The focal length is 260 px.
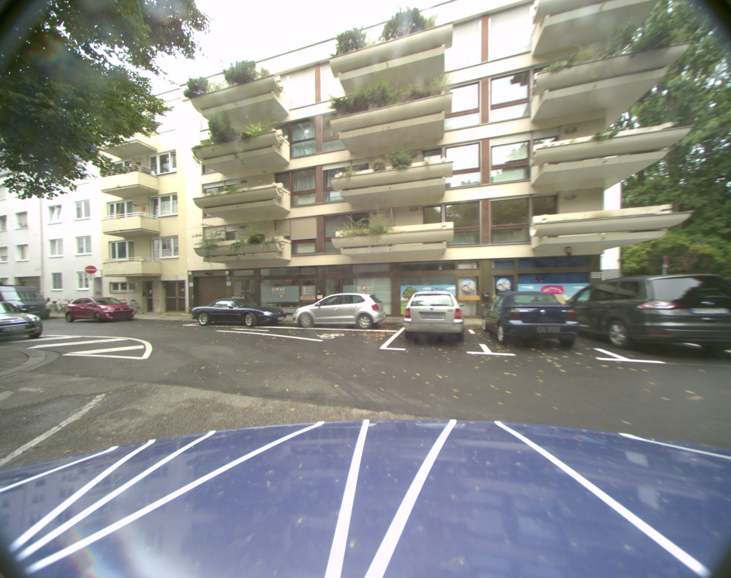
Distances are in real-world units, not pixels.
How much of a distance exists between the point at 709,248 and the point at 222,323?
35.6 metres

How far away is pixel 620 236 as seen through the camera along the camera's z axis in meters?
10.5

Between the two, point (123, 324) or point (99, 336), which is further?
point (123, 324)

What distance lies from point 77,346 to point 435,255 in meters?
13.8

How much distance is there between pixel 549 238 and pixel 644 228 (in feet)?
8.95

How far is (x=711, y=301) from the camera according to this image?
4.96 metres

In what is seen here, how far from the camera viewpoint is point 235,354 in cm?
686

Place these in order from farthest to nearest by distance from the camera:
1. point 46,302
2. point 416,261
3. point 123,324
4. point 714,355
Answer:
point 46,302 → point 123,324 → point 416,261 → point 714,355

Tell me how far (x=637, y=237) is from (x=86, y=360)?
17.2 meters

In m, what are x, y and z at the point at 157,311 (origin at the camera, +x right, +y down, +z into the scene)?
(-14.43, 1.32, 17.67)

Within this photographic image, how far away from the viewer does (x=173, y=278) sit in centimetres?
1721

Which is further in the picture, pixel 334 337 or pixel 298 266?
pixel 298 266

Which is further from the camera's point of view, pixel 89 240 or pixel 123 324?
pixel 89 240

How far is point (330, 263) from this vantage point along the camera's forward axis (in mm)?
13910

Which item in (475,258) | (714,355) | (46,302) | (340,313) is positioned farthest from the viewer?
(46,302)

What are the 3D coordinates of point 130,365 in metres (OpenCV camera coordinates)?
(-5.53, 1.72, 6.01)

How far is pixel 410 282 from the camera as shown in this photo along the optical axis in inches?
508

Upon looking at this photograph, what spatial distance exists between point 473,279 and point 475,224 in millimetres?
4400

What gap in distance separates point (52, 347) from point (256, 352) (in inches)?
292

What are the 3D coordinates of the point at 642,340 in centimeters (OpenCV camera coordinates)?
(586, 103, 545)

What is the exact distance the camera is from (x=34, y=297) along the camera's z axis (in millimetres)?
18271

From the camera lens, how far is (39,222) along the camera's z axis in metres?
21.7

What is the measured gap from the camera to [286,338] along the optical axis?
8.94 metres
